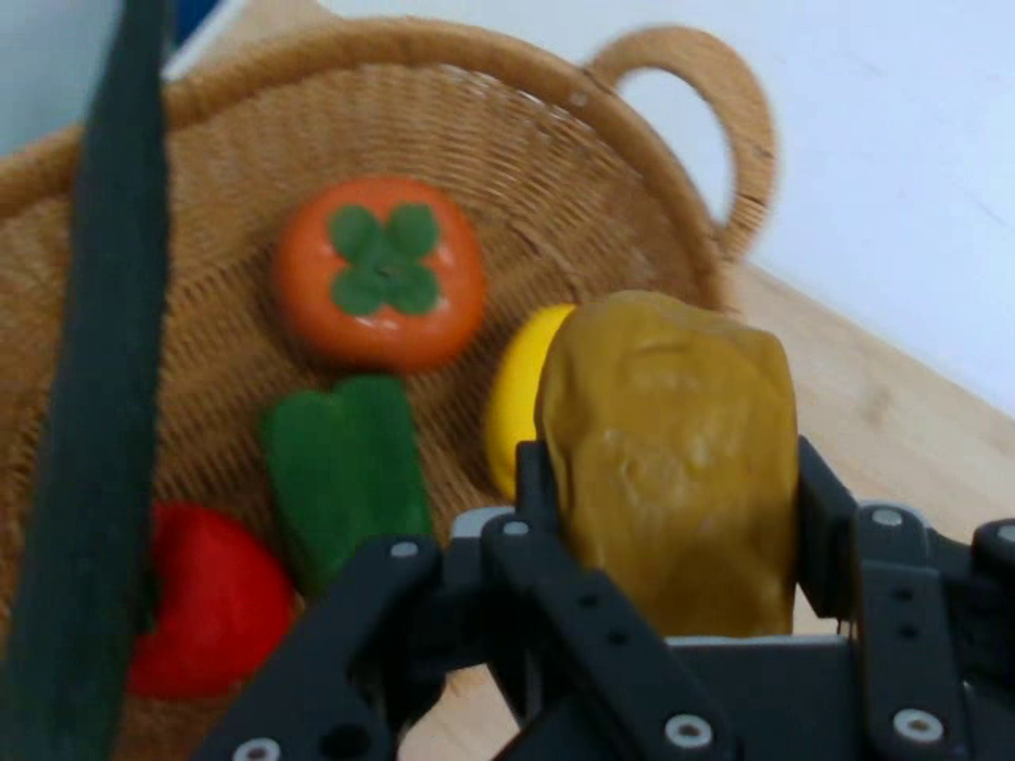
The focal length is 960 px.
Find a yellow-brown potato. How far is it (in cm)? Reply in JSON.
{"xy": [668, 405], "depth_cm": 16.8}
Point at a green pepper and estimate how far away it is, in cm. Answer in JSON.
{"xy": [340, 447], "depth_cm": 36.8}
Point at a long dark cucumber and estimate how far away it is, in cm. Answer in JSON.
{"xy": [86, 543], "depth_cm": 31.2}
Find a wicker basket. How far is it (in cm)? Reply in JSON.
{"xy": [579, 202], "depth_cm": 46.4}
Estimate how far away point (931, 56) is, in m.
0.553
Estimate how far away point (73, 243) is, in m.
0.362
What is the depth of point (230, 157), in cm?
43.2
